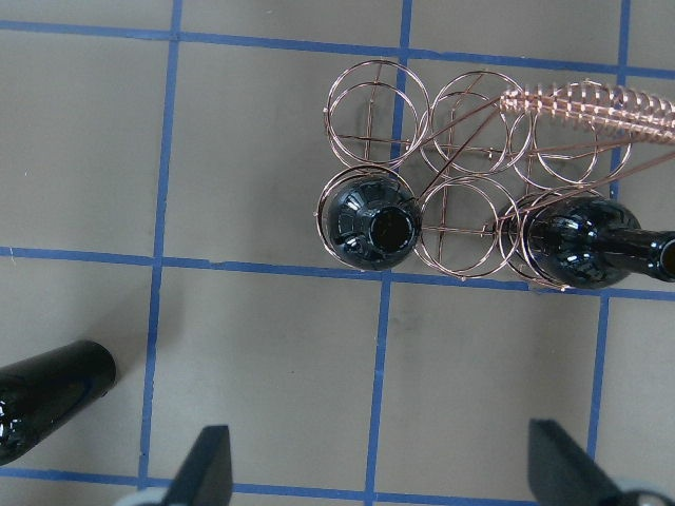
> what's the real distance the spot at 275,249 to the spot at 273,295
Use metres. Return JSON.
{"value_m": 0.050}
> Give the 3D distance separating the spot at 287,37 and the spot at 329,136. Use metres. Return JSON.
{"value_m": 0.114}
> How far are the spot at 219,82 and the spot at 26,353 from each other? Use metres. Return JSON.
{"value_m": 0.355}
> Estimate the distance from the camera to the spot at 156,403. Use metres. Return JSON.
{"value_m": 0.521}
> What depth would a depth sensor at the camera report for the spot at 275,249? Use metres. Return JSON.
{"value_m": 0.519}
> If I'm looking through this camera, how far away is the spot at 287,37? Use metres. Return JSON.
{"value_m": 0.514}
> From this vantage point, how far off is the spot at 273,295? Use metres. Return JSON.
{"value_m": 0.520}
